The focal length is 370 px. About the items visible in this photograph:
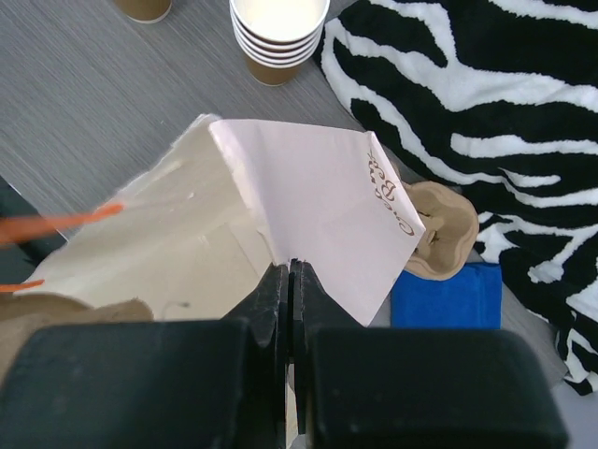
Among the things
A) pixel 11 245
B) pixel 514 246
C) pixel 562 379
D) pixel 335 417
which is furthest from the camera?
pixel 562 379

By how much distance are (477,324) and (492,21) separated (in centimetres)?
36.0

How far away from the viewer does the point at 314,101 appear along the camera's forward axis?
0.462 meters

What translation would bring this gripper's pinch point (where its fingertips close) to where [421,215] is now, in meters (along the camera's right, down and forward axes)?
(0.156, -0.029, 0.311)

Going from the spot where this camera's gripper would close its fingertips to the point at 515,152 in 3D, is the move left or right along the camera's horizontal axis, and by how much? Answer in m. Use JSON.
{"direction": "right", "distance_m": 0.219}

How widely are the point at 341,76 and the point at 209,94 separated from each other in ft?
0.535

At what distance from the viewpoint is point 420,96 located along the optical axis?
0.403 meters

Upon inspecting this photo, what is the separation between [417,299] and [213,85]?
1.215 ft

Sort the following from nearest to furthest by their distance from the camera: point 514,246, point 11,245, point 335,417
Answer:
1. point 335,417
2. point 11,245
3. point 514,246

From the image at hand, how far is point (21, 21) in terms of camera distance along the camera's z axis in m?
0.411

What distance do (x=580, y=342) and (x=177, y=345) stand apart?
64.8cm

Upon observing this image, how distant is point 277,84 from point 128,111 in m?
0.181

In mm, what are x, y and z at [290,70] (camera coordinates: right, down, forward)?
(-11, -168, 400)

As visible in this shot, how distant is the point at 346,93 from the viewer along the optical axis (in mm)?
452

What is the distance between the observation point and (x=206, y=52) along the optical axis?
1.448 feet

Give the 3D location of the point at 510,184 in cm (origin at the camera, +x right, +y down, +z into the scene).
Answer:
(23.7, -4.4, 41.0)

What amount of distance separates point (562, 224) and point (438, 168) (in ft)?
0.475

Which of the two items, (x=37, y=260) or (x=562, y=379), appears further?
(x=562, y=379)

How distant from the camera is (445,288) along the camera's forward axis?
477 mm

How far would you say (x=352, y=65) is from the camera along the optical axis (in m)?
0.442

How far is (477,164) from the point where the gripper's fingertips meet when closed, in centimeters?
33.8

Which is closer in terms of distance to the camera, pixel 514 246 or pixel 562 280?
pixel 562 280

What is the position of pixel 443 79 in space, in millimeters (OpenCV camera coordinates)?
(147, -148, 375)

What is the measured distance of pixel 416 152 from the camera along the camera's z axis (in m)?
0.454

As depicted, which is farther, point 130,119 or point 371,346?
point 130,119

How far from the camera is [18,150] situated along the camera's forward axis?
1.356 ft

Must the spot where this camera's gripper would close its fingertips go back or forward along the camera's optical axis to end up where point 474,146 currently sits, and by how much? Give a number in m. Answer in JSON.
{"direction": "forward", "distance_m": 0.239}
